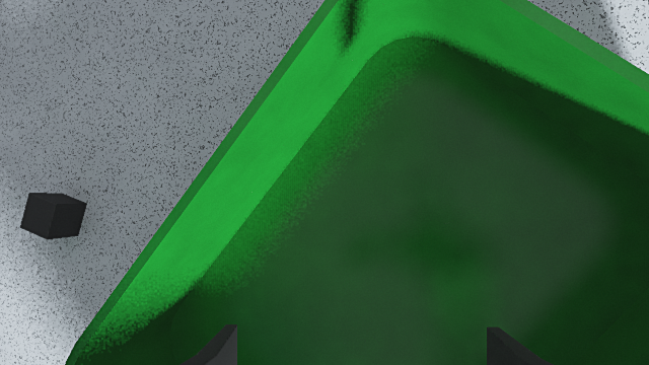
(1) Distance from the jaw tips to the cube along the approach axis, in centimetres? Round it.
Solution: 14
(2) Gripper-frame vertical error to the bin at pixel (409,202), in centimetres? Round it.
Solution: up: 5
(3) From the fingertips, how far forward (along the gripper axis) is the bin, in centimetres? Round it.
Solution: 10
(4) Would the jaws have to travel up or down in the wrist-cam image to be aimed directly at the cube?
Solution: up
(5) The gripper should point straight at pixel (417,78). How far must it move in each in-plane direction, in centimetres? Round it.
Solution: right: 4; up: 13
